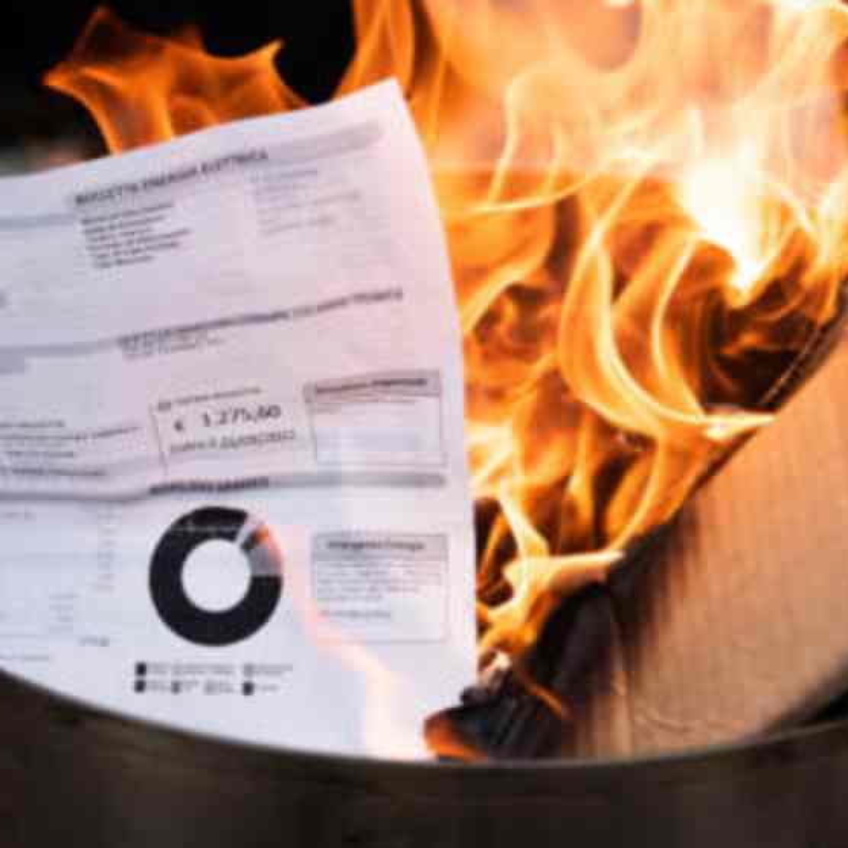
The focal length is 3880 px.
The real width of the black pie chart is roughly 4 cm.
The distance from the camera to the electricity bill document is 129 cm.
